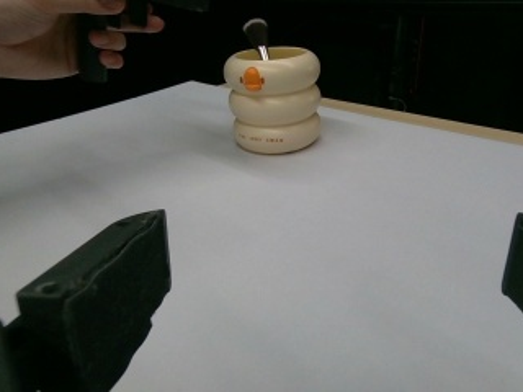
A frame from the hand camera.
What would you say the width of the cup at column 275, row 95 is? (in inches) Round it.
Roughly 4in.
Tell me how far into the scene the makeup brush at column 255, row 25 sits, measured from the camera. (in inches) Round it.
Roughly 15in.
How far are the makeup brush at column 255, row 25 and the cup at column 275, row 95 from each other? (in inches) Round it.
Roughly 4in.
